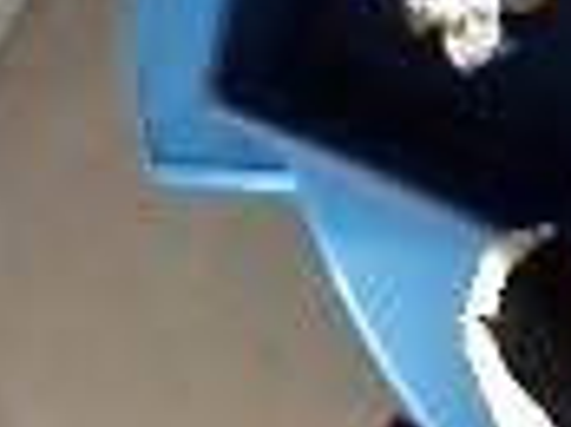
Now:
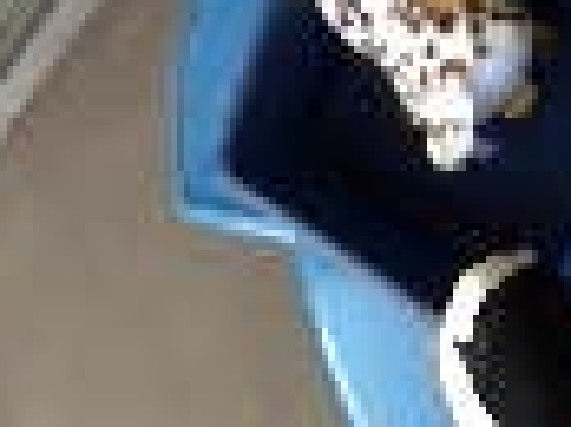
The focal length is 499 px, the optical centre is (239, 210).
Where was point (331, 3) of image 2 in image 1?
out of view
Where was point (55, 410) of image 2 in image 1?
[46, 400]
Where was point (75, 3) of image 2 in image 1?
out of view
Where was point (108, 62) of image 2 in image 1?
[53, 36]
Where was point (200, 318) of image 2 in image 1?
[181, 286]
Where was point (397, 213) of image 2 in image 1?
[409, 129]
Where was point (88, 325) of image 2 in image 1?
[68, 309]
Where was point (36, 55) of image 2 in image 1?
out of view
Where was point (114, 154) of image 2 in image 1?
[72, 130]
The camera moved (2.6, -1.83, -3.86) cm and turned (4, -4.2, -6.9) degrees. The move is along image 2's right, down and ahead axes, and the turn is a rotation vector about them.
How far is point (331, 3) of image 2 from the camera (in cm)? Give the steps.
Same point in image 1: out of view, so can't triangulate
Depth ≈ 30.6 cm
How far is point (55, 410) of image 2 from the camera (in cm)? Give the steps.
Same point in image 1: (46, 400)
Lens distortion: too large to triangulate
Depth ≈ 243.1 cm
